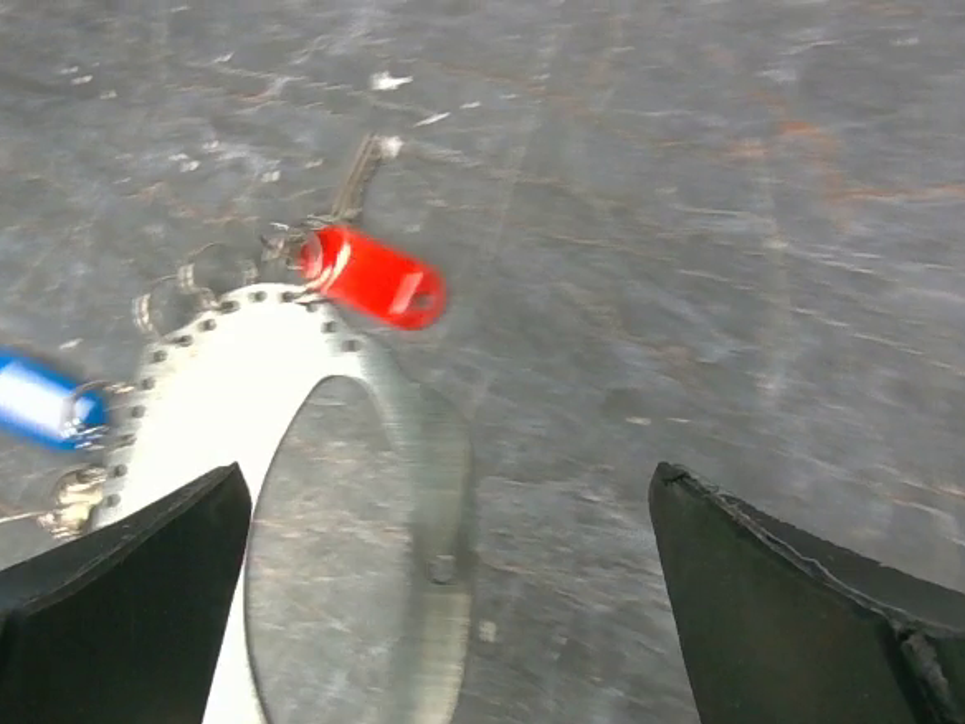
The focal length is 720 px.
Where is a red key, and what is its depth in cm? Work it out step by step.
Position in the image: (359, 271)
Opposite edges: (306, 245), (441, 312)
Span in the image = √((441 - 306)² + (312 - 245)²) = 151 px
Actual span ≈ 5.1 cm
Distance from the camera = focal length · actual span / span in the image = 720 · 5.1 / 151 = 24.3 cm
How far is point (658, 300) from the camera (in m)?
0.22
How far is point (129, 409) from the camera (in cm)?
23.4
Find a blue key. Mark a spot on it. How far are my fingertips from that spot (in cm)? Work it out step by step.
Where the fingertips would meet: pixel (448, 479), depth ≈ 15.0 cm
Blue key: pixel (4, 389), depth ≈ 22.6 cm
Forward = object depth - fingertip depth = 22.6 - 15.0 = 7.6 cm
Right of the fingertips ≈ -14.2 cm
Down from the fingertips ≈ -2.0 cm
Straight-line distance = √(forward² + right² + down²) = √(7.6² + (-14.2)² + (-2.0)²) = 16.2 cm
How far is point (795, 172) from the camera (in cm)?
21.8
